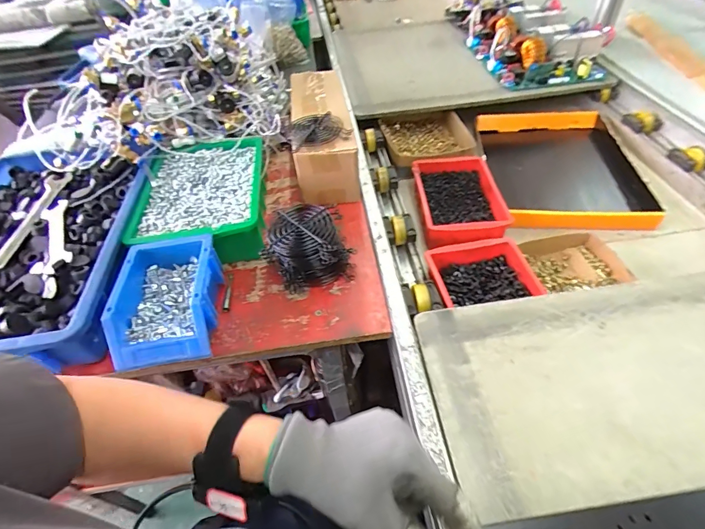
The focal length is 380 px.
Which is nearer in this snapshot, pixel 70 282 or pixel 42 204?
pixel 70 282

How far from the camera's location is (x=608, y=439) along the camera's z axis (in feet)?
1.158

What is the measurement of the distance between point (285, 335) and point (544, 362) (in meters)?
0.294

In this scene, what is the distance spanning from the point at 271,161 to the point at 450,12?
83.2 centimetres

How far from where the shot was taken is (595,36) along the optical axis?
802mm

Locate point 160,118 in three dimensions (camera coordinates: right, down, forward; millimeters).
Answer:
(-309, -235, 604)

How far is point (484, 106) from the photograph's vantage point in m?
0.836

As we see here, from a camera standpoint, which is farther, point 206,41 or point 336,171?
point 206,41

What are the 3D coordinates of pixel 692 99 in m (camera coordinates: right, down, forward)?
(0.696, -0.338, 0.769)

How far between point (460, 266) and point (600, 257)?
0.697ft

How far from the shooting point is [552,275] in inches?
21.74

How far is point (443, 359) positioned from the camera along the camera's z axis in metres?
0.414

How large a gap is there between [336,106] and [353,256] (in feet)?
1.240

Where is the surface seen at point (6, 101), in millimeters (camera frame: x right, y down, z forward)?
(-1352, -635, 1466)

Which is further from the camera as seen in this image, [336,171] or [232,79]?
[232,79]

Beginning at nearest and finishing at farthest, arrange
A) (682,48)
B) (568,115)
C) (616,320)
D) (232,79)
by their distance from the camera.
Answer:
(616,320)
(232,79)
(568,115)
(682,48)

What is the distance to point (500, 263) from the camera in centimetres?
54.7

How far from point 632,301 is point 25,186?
2.970ft

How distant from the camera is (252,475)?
0.938 feet

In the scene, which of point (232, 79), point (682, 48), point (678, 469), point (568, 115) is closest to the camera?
point (678, 469)

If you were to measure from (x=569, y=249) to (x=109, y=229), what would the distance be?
2.199ft

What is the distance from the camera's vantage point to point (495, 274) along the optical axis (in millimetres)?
534

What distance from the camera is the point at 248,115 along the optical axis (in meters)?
0.681
